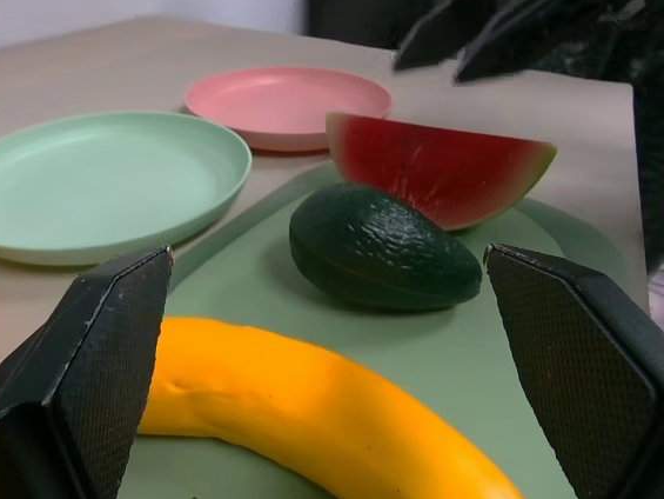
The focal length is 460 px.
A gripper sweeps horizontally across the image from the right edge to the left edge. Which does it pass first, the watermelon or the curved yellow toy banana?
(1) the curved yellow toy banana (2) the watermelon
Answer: (2)
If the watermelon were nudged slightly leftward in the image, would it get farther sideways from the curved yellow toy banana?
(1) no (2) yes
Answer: (1)
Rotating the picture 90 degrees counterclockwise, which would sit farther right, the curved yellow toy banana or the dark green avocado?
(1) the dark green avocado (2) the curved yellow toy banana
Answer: (2)
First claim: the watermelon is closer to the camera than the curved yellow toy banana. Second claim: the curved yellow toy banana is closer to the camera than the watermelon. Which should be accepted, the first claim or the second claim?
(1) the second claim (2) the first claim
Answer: (1)
